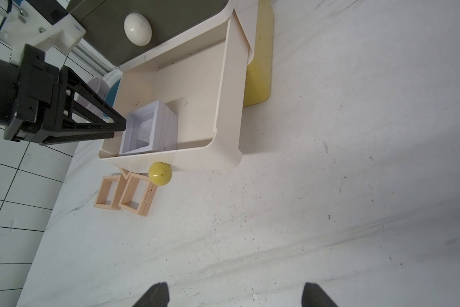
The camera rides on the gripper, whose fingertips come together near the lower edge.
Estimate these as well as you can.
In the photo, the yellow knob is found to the left of the gripper.
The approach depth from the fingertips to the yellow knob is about 16 centimetres.
